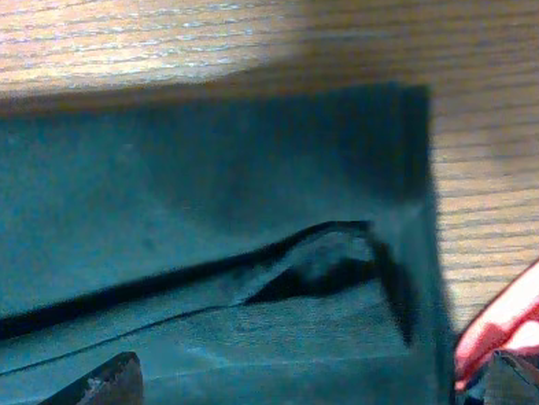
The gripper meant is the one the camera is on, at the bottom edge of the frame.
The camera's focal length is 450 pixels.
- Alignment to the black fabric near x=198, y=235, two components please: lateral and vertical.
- Move the gripper 0.039 m to the left and 0.004 m up.
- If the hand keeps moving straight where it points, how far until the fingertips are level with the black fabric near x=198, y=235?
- Looks like 0.066 m.
